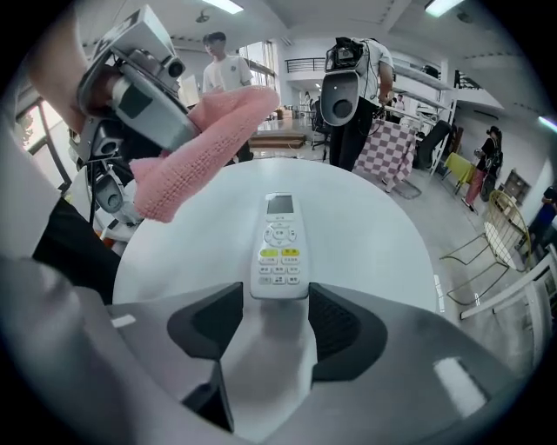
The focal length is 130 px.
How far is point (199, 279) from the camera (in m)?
0.132
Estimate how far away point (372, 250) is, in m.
0.140
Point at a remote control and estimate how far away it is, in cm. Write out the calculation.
Location: (278, 248)
Edge pixels: (254, 246), (306, 246)
Apparent size = 306 − 254 = 52 px
Real size ≈ 5.3 cm
Distance = focal length × real size ÷ apparent size = 130 × 5.3 ÷ 52 = 13.2 cm
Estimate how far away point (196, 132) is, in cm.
9.4
